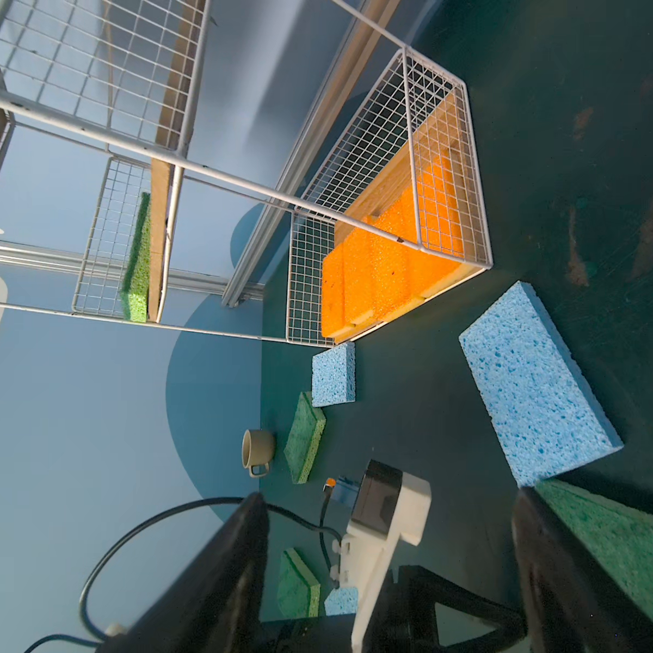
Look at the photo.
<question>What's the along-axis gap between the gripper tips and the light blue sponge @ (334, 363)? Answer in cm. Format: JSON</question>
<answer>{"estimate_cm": 37.5}</answer>
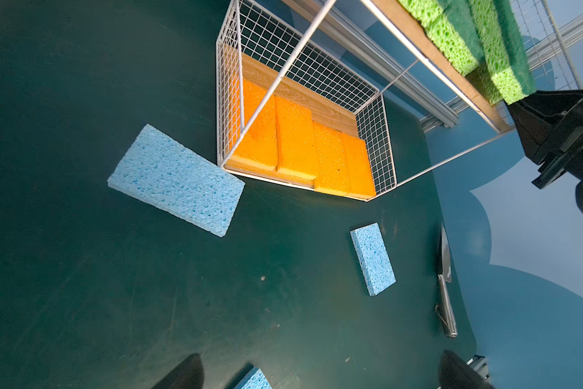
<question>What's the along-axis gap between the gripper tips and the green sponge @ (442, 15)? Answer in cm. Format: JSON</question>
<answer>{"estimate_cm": 14.0}</answer>
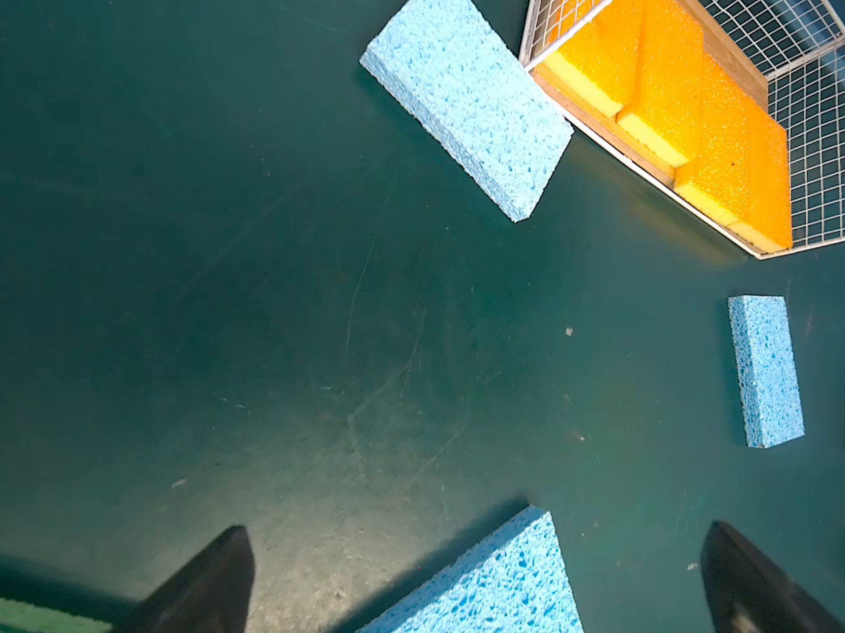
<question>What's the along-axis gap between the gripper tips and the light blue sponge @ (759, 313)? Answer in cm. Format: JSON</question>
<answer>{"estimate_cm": 26.5}</answer>
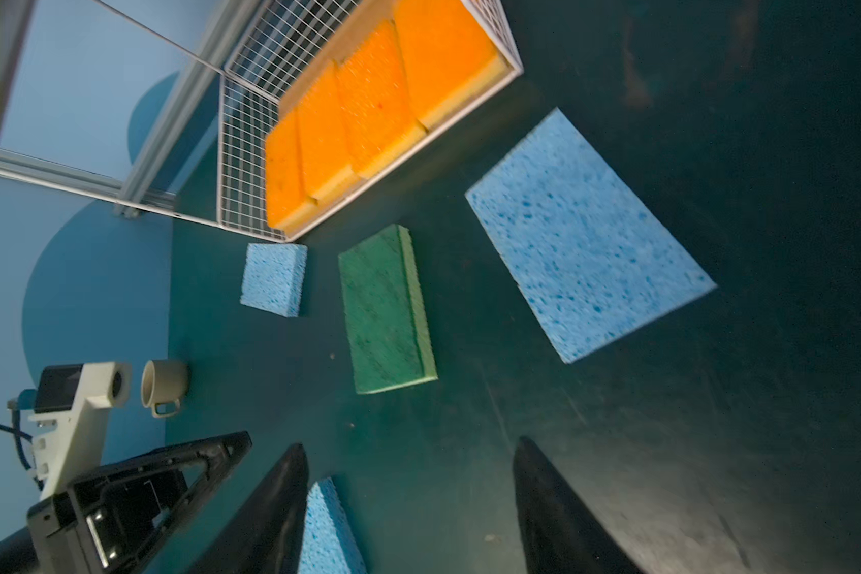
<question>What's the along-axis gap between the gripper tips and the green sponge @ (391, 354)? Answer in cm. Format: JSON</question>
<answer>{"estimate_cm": 14.5}</answer>
